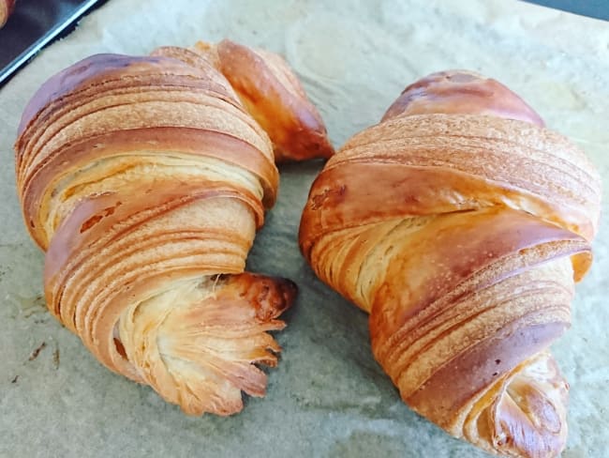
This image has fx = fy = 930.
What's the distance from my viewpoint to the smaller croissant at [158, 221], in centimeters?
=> roughly 31.2 cm
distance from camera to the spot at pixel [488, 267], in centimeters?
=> roughly 29.7 cm
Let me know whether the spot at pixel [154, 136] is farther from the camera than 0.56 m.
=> no
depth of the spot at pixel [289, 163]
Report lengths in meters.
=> roughly 0.419 m
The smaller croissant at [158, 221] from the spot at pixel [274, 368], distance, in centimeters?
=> roughly 7.8 cm
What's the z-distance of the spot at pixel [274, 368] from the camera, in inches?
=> roughly 13.8 in
